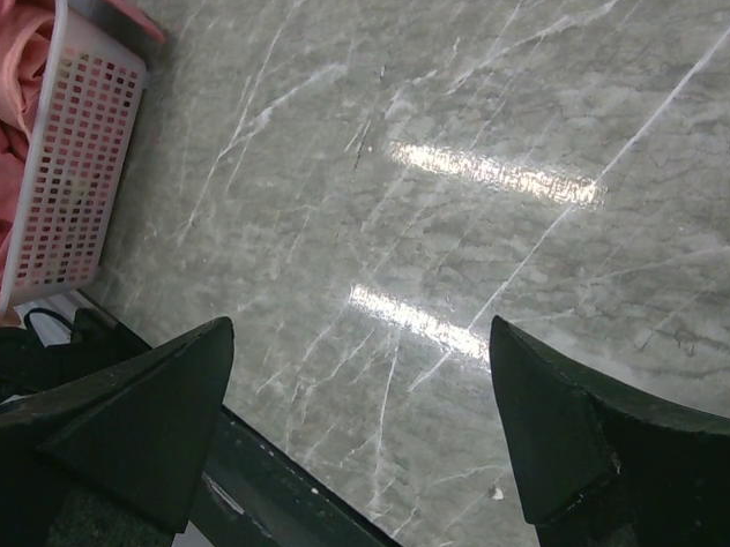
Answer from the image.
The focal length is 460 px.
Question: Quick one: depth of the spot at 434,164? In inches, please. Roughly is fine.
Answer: 12 in

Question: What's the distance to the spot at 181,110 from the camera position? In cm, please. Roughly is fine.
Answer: 47 cm

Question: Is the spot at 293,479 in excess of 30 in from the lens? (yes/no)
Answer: no

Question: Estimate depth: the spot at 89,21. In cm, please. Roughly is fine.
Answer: 43 cm

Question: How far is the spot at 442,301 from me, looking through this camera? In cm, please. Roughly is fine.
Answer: 30 cm

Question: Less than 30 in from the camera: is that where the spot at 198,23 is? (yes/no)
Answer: yes

